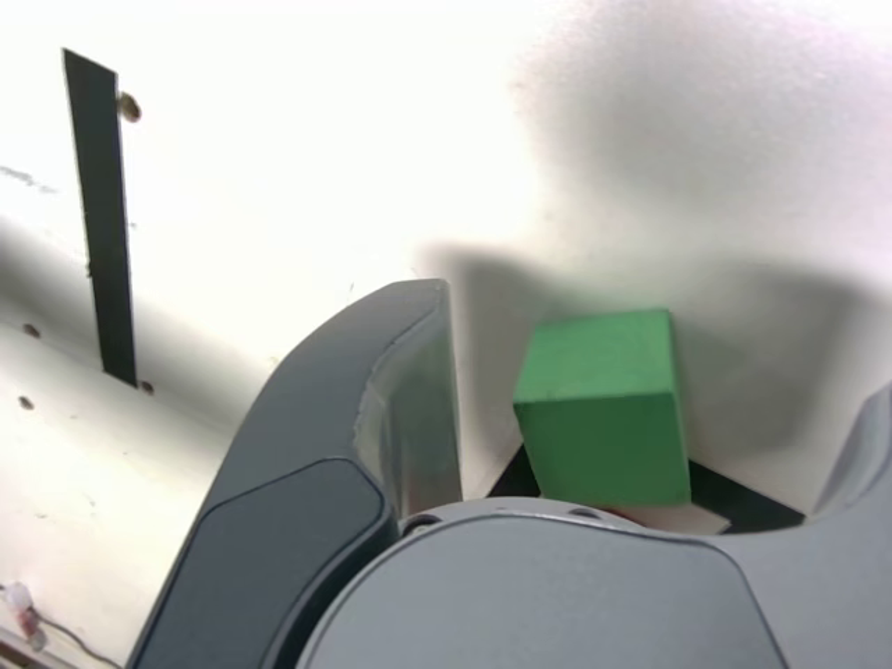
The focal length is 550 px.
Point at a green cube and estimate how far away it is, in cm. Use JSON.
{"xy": [595, 393], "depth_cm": 13.5}
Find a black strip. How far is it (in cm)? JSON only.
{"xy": [91, 82], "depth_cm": 17.5}
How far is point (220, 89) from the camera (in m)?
0.16
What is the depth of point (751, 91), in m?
0.12
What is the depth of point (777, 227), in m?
0.14
